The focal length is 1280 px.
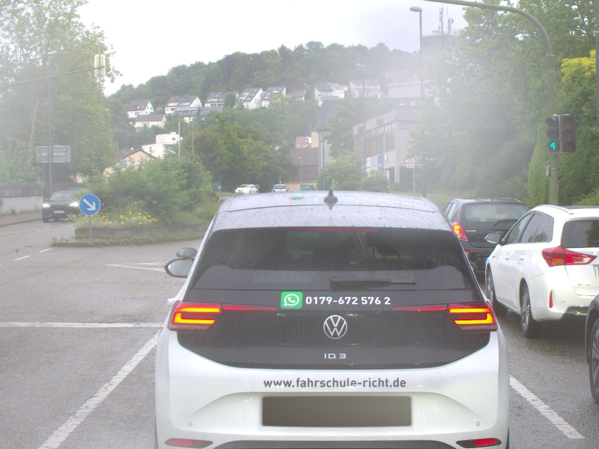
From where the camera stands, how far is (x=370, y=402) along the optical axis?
5796mm

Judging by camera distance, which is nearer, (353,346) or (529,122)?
(353,346)

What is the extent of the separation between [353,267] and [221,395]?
84 cm

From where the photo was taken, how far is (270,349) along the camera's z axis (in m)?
5.87

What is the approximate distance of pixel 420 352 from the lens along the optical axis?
5.85m

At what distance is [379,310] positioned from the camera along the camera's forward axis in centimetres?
588

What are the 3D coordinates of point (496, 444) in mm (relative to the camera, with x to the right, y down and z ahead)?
(908, 1009, 5907)

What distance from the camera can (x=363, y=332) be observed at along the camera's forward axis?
19.2 ft

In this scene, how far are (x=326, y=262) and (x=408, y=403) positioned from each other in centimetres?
74

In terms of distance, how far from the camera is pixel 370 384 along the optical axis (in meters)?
5.78

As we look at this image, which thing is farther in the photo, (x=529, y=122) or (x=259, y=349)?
(x=529, y=122)

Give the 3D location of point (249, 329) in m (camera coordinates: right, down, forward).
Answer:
(-0.23, 0.47, 5.84)

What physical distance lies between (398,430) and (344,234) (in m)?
0.91

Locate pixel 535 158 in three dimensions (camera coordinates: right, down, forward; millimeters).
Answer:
(7789, -2162, 42292)

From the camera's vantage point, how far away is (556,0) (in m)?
52.3

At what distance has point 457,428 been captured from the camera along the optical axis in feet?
19.2

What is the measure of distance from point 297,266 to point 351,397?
640 millimetres

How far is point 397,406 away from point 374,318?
41 centimetres

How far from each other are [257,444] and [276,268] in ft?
2.61

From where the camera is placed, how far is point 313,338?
584 centimetres
